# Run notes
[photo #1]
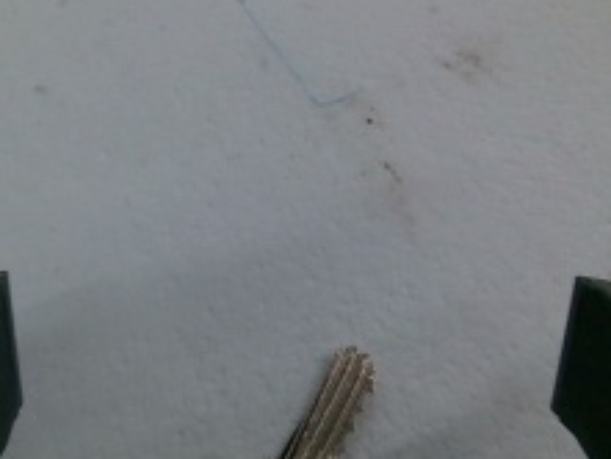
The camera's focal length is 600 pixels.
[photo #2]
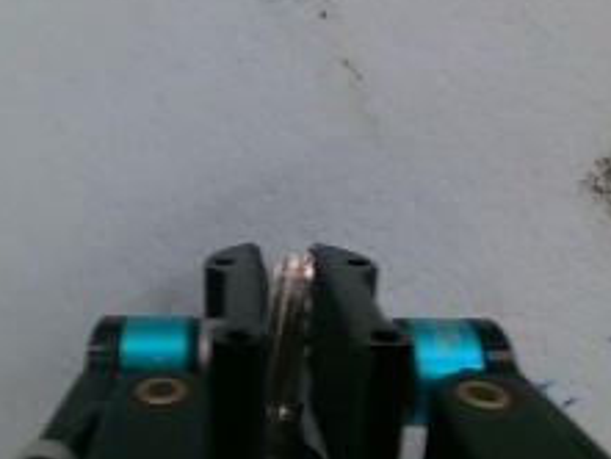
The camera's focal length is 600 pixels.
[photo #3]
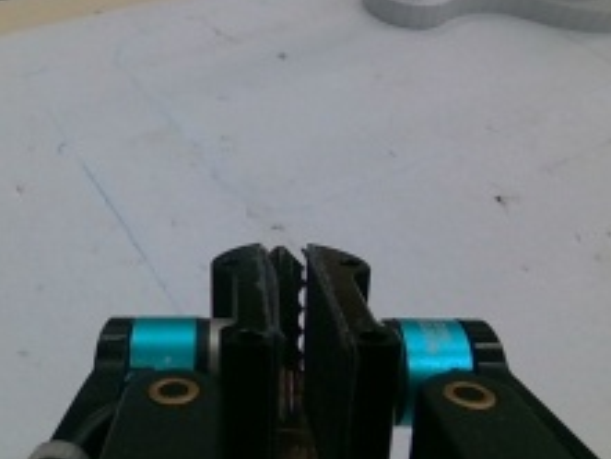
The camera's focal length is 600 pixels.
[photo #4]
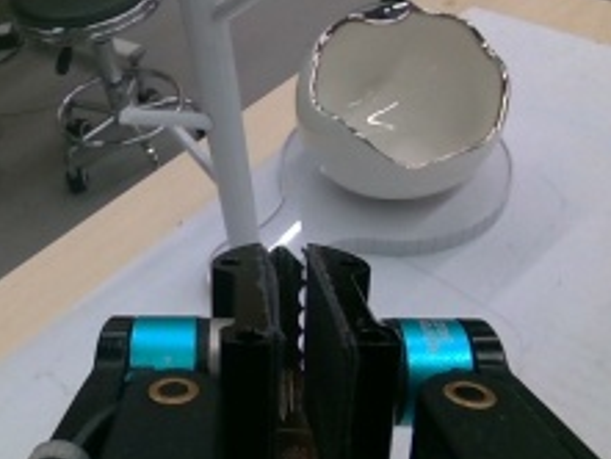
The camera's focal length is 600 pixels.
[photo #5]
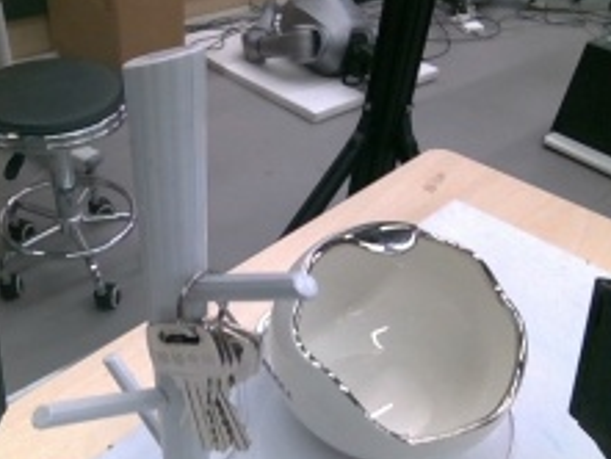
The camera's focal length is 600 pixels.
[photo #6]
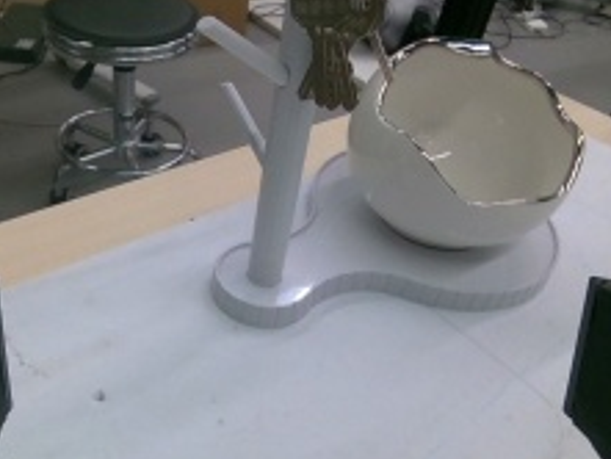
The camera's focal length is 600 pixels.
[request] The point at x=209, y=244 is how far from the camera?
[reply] 14.7in
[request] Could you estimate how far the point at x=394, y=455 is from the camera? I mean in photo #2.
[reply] 3.1in
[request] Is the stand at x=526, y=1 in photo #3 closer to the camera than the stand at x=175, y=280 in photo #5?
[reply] No
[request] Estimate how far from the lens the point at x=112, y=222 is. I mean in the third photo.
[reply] 10.2in
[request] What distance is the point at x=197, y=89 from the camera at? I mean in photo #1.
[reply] 6.2in
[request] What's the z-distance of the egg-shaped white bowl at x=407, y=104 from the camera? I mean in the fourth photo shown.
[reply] 17.9in
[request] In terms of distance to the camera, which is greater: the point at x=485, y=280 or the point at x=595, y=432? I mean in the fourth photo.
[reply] The point at x=485, y=280
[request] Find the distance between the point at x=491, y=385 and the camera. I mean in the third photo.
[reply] 3.0in
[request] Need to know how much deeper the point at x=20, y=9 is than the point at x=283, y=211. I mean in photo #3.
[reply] 4.5in
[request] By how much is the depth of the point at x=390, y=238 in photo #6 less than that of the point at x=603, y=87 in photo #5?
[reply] 60.1in
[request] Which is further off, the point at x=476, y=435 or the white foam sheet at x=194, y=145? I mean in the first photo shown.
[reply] The white foam sheet at x=194, y=145
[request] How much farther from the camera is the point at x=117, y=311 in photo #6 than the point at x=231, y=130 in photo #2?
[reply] 7.4in
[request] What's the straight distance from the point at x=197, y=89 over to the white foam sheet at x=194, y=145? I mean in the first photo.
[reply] 0.7in
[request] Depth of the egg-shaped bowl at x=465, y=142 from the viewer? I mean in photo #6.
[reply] 16.7in
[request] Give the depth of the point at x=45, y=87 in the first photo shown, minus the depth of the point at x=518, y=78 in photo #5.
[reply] -94.0in
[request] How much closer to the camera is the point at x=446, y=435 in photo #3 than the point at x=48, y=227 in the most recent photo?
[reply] 12.5in
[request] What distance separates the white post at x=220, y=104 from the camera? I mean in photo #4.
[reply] 11.3in
